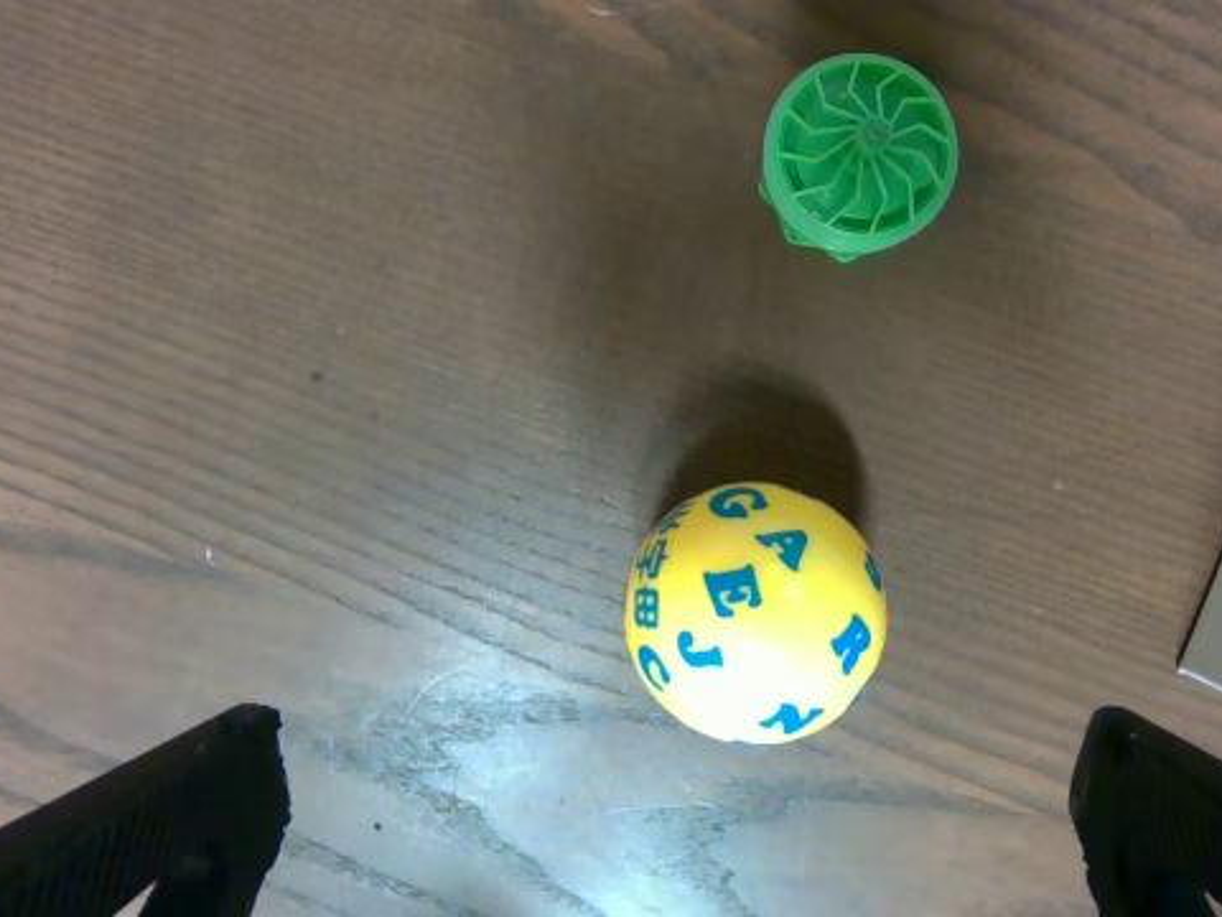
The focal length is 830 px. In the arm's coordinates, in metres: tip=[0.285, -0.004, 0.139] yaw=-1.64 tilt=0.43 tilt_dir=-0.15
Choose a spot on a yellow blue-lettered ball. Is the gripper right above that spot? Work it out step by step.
Yellow blue-lettered ball: pixel (754, 622)
Where the gripper would land: (647, 593)
Error right in the image ≈ 0.023 m
Error up in the image ≈ -0.004 m
Image right, in the arm's axes = (cos(yaw), sin(yaw)) = (cos(-1.64), sin(-1.64)) = (-0.069, -0.998)
Image up, in the arm's axes = (-sin(yaw), cos(yaw)) = (0.998, -0.069)
Move = error right · image right + error up · image up = 0.023 · (-0.069, -0.998) + (-0.004) · (0.998, -0.069) = (-0.006, -0.023) m
Goal = tip + move = (0.285, -0.004) + (-0.006, -0.023) = (0.279, -0.027) m
Distance to move = √((-0.006)² + (-0.023)²) = 0.024 m
Lined up (within 0.02 m)? 0.024 ≥ 0.02, so no
